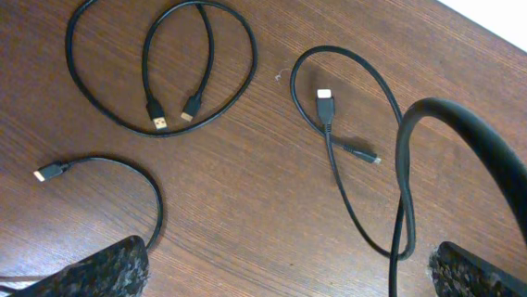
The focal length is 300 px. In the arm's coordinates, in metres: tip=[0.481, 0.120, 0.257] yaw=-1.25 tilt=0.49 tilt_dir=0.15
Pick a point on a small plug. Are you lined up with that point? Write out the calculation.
Small plug: at (153, 106)
Going straight down, the gripper lands at: (275, 182)
Error right in the image ≈ -0.143 m
Error up in the image ≈ 0.089 m
Image right, in the arm's axes = (cos(yaw), sin(yaw)) = (cos(-1.25), sin(-1.25)) = (0.315, -0.949)
Image up, in the arm's axes = (-sin(yaw), cos(yaw)) = (0.949, 0.315)
Move = error right * image right + error up * image up = -0.143 * (0.315, -0.949) + 0.089 * (0.949, 0.315) = (0.039, 0.164) m
New position = tip + move = (0.481, 0.120) + (0.039, 0.164) = (0.520, 0.284) m
Distance to move = sqrt(0.039^2 + 0.164^2) = 0.169 m
Lined up (within 0.02 m)? 0.169 >= 0.02, so no
